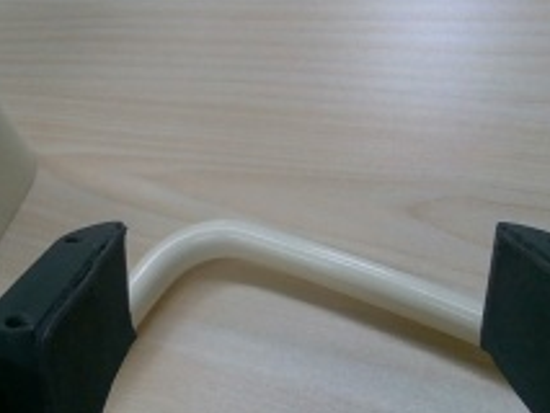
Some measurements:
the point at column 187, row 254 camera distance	0.179 m
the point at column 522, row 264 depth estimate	0.090 m
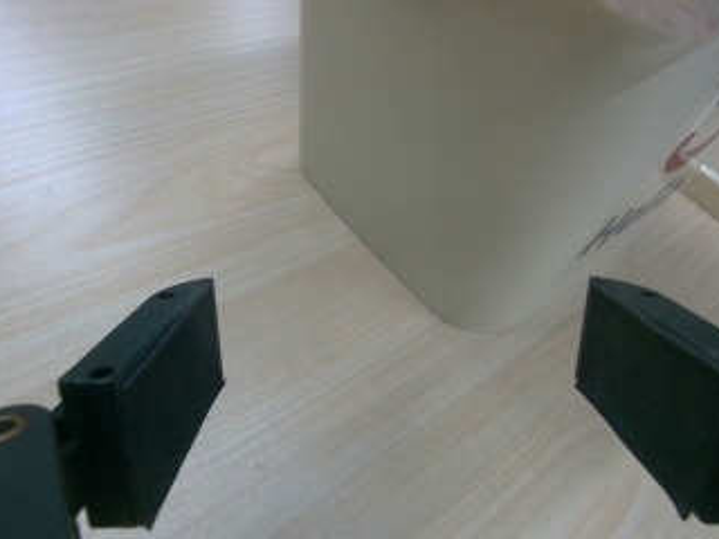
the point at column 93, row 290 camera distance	0.184 m
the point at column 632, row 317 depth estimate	0.083 m
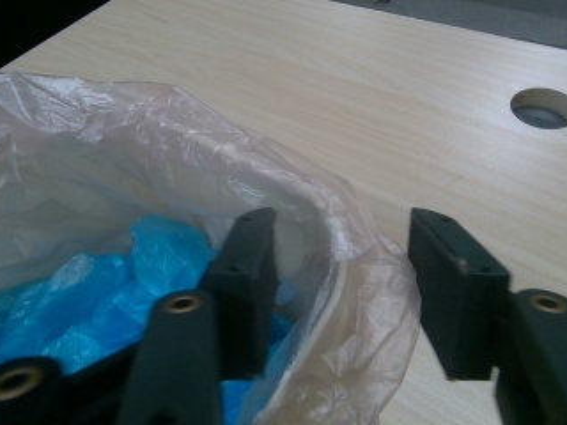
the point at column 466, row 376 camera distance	0.074 m
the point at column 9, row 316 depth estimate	0.159 m
